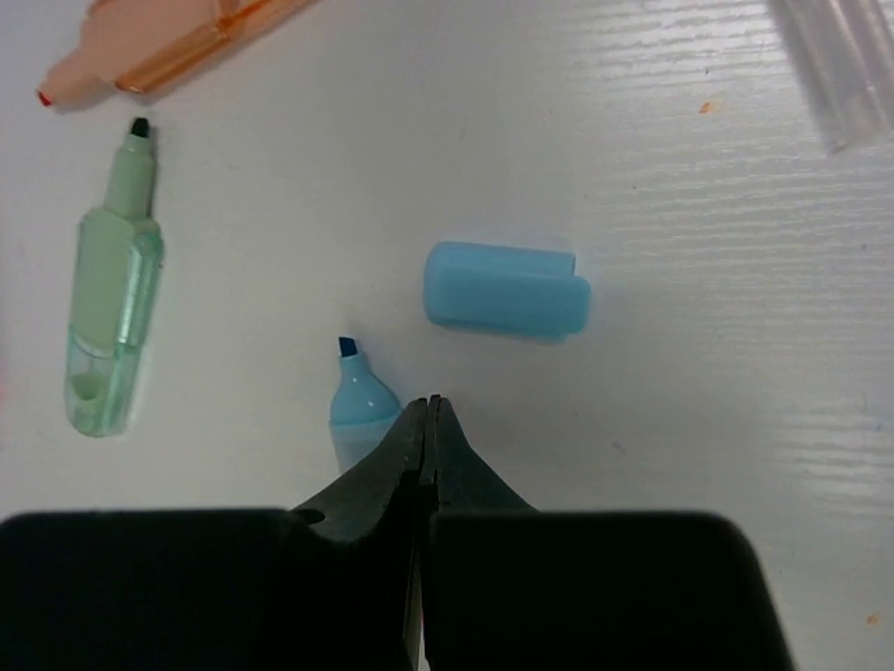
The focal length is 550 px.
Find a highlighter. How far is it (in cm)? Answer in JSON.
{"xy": [119, 238], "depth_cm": 17.6}
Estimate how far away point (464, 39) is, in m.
0.144
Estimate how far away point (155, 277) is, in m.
0.187
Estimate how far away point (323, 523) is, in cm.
7.0
